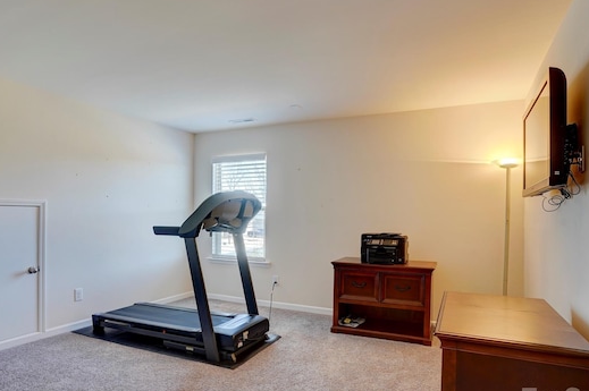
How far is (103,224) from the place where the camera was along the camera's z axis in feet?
13.3

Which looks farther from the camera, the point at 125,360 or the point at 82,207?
the point at 82,207

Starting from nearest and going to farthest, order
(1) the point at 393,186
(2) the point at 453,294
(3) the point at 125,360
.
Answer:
(2) the point at 453,294 < (3) the point at 125,360 < (1) the point at 393,186

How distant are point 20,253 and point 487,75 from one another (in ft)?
14.4

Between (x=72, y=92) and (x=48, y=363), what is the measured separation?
2493 mm

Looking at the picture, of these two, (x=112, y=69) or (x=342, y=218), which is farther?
(x=342, y=218)

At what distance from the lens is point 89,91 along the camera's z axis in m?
3.53

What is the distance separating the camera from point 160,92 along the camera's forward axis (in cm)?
358

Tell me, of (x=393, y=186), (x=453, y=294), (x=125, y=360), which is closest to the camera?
(x=453, y=294)

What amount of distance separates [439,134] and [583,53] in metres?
2.20

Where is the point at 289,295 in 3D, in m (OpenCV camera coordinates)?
(-0.07, 1.30, 4.71)

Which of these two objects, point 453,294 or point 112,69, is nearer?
point 453,294

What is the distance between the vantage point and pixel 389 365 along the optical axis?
9.76 feet

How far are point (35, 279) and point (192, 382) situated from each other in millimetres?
1974

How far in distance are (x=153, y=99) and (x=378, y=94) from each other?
2.27 m

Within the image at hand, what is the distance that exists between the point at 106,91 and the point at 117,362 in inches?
98.1

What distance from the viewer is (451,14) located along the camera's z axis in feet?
7.40

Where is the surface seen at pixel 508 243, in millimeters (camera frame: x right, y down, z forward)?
(2130, 482, 3770)

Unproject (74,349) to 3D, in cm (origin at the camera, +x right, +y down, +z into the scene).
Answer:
(-195, 137, 310)

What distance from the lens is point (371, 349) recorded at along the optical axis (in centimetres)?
333

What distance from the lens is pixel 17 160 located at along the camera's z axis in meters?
3.27

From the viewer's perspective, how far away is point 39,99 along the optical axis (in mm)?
3459

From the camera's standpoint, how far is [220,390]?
8.03 feet
